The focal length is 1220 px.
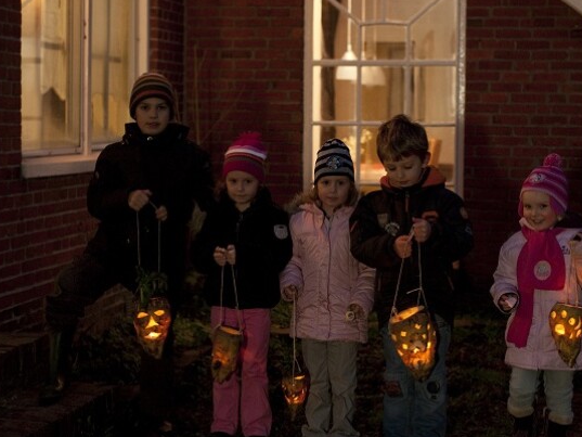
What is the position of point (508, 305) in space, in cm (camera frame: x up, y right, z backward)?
(-39, 97, -540)

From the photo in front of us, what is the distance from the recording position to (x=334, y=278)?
18.7ft

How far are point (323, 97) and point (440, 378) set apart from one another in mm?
4907

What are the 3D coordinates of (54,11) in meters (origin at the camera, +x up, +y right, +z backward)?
(1.33, -1.52, -7.85)

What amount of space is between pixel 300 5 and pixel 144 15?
147 centimetres

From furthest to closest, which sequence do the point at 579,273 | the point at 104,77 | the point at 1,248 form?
the point at 104,77, the point at 1,248, the point at 579,273

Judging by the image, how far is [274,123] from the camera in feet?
33.4

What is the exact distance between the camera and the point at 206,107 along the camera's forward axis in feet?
33.4

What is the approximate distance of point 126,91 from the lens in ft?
29.7

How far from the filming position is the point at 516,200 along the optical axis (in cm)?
987

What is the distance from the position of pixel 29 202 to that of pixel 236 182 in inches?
79.6

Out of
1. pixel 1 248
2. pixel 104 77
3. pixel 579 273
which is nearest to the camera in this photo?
pixel 579 273

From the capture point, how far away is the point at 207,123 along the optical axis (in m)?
10.2

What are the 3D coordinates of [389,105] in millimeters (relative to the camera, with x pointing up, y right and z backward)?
(935, 818, -10070)

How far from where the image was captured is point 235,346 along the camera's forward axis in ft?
18.2

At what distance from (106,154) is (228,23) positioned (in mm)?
4381

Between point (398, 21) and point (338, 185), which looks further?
point (398, 21)

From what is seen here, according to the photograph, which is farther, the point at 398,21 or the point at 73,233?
the point at 398,21

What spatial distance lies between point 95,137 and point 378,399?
2.88m

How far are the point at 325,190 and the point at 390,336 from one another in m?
0.75

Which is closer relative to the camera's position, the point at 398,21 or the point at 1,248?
the point at 1,248

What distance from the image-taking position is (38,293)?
739 cm

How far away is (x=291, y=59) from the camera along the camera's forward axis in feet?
33.2
